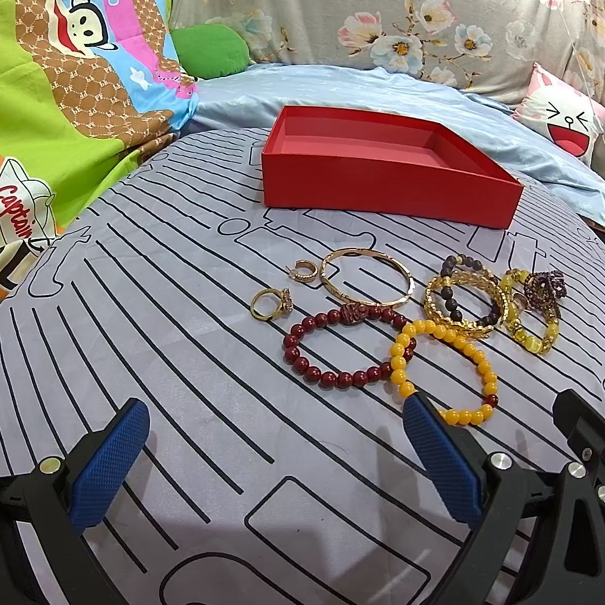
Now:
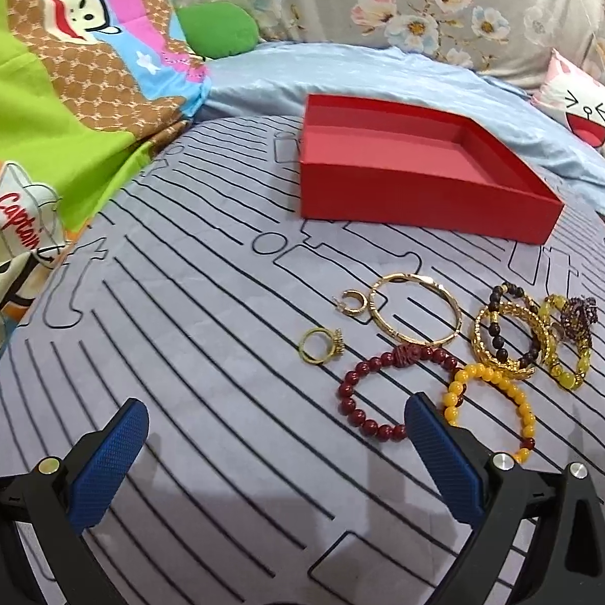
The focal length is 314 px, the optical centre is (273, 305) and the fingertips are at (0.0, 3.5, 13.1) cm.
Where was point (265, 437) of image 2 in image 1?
[212, 382]
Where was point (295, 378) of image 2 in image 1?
[244, 332]
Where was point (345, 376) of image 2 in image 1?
[291, 330]
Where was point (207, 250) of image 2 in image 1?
[178, 233]
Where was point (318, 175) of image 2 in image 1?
[276, 165]
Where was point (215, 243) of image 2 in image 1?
[186, 227]
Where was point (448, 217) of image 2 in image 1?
[405, 203]
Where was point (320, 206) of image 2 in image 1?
[281, 194]
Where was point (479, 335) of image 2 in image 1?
[430, 298]
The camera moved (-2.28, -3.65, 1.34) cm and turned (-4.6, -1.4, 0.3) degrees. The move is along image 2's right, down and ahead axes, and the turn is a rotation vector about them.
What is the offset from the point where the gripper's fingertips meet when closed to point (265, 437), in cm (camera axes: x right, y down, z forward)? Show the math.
Match in image 1: (212, 382)
Lens distortion: too large to triangulate
Depth by eye ~ 13.9 cm
Right of the camera ~ -0.4 cm
Down from the camera ~ 6.2 cm
From the fingertips = (right, down, depth) - fingertips = (-0.4, 6.2, 13.9) - (0.0, 3.5, 13.1) = (-0.4, 2.7, 0.8) cm
Between the fingers? no
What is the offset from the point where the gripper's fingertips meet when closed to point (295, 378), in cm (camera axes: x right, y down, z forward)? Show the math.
Match in image 1: (244, 332)
Lens distortion: small
With the camera's turn undone = (244, 332) rotated by (4.6, 1.4, -0.3) degrees = (252, 307)
Shift in y = 307 - 378 = -71 px
Pixels from centre = 307 - 305 = 2 px
Depth = (focal length * move down - pixels from centre * move ahead) / shift = (314 * (-3.65) - 2 * 1.34) / (-71) = (-1146.1 - 2.68) / (-71) = -1148.78 / (-71) = 16.2 cm
Right of the camera = (x - centre x) * depth / focal length = (295 - 273) * 16.2 / 314 = 1.1 cm
Down from the camera = (y - centre y) * depth / focal length = (378 - 305) * 16.2 / 314 = 3.8 cm
From the fingertips = (right, down, depth) - fingertips = (1.1, 3.8, 16.2) - (0.0, 3.5, 13.1) = (1.1, 0.3, 3.1) cm
Between the fingers? no
